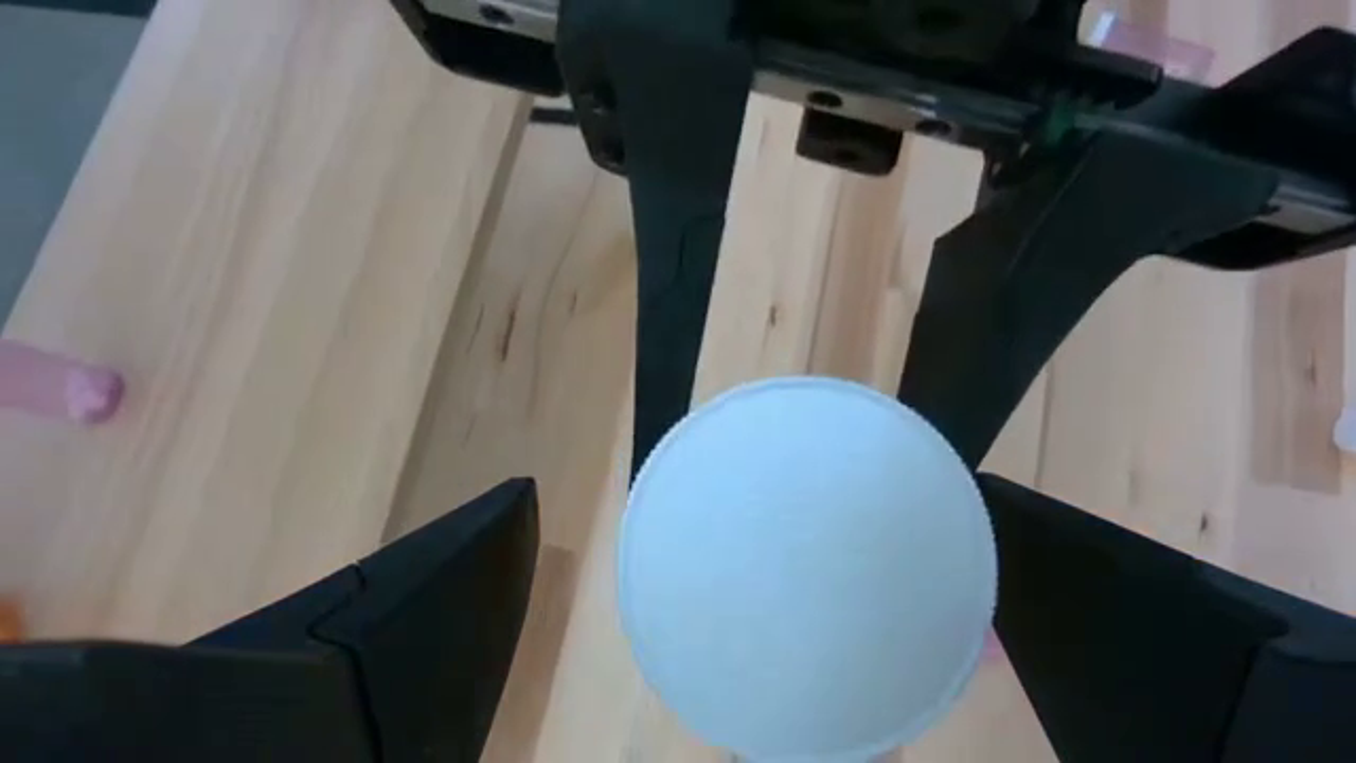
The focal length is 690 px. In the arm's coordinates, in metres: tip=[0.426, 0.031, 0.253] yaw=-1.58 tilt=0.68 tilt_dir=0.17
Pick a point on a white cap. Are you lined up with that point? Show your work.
White cap: pixel (810, 564)
Going straight down, the gripper lands at: (748, 507)
Gap right in the image ≈ 0.008 m
Gap up in the image ≈ -0.011 m
Image right, in the arm's axes = (cos(yaw), sin(yaw)) = (cos(-1.58), sin(-1.58)) = (-0.009, -1.000)
Image up, in the arm's axes = (-sin(yaw), cos(yaw)) = (1.000, -0.009)
Move = gap right × image right + gap up × image up = 0.008 × (-0.009, -1.000) + (-0.011) × (1.000, -0.009) = (-0.011, -0.008) m
Target = tip + move = (0.426, 0.031) + (-0.011, -0.008) = (0.415, 0.023) m
Length of the move = √((-0.011)² + (-0.008)²) = 0.014 m
Lined up (within 0.02 m)? 0.014 < 0.02, so yes
